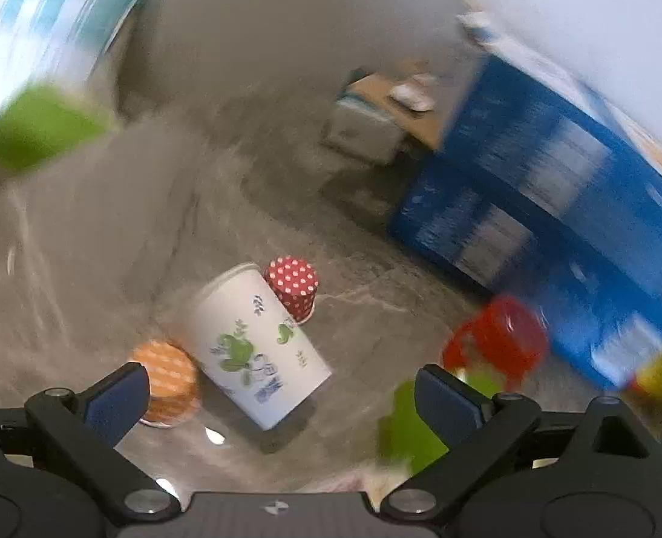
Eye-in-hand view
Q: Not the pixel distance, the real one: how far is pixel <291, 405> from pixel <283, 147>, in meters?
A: About 0.338 m apart.
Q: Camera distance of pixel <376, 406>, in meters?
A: Its depth is about 0.303 m.
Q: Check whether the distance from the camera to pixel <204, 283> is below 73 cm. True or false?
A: true
